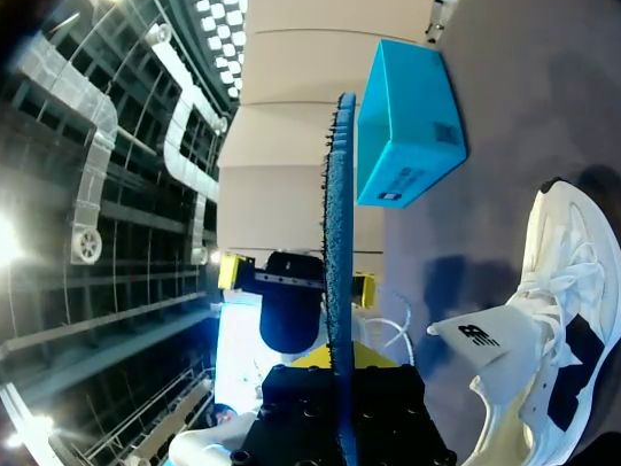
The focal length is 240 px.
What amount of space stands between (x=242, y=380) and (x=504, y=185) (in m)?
1.958

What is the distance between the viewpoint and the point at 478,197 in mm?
309

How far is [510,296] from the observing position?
220mm

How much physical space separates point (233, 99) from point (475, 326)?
7.389 meters

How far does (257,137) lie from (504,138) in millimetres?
1954

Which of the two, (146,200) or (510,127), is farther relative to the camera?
(146,200)

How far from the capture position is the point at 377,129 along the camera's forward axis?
28.92 inches

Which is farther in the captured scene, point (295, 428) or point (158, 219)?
point (158, 219)

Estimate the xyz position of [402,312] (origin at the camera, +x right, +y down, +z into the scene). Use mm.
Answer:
(262, 230, 635)

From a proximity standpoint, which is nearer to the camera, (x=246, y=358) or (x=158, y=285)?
(x=246, y=358)

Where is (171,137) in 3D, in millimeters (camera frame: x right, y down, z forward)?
(-3337, -2292, 4727)

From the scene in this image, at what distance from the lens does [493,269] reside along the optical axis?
0.265 m

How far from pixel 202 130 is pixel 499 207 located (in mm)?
7031

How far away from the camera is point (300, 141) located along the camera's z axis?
6.183ft

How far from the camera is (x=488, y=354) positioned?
0.267 feet

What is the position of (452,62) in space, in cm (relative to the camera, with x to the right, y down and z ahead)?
(26.7, -35.9, 33.6)

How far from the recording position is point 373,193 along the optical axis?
57.8 centimetres

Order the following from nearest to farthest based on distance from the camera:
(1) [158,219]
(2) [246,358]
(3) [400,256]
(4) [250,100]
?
(3) [400,256], (2) [246,358], (4) [250,100], (1) [158,219]

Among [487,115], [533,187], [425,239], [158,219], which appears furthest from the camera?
[158,219]

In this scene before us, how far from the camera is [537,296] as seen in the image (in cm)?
11.0

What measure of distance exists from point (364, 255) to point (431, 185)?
1468 mm

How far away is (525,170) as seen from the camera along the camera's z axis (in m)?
0.200

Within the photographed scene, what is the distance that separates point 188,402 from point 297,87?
7439mm
